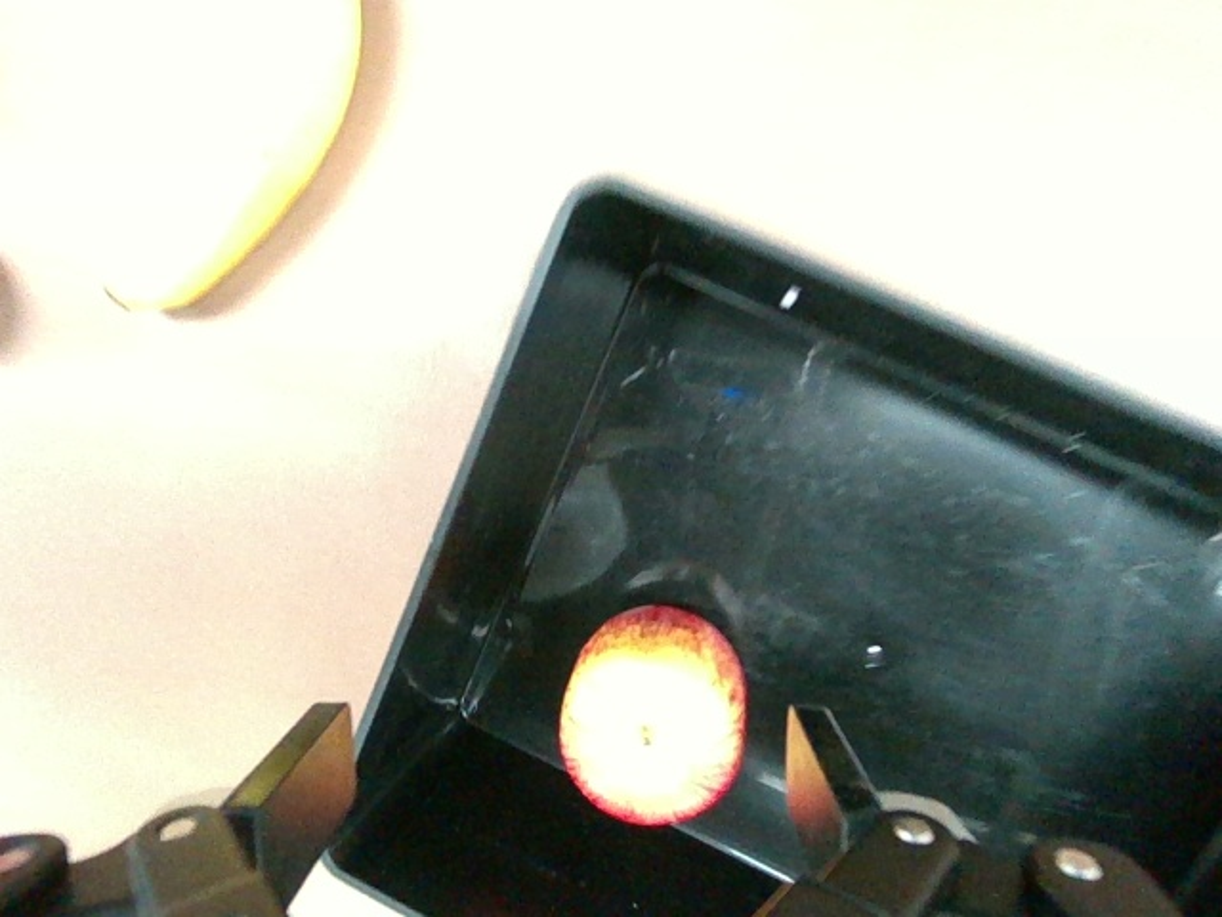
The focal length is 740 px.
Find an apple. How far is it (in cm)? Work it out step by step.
Pixel: (652, 715)
Endpoints: (653, 604), (653, 826)
Size in the image = 826 − 604 = 222 px
Real size ≈ 8.0 cm
Distance = focal length × real size ÷ size in the image = 740 × 8.0 ÷ 222 = 26.7 cm
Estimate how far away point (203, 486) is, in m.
0.352
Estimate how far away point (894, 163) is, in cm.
27.8
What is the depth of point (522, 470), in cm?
26.6
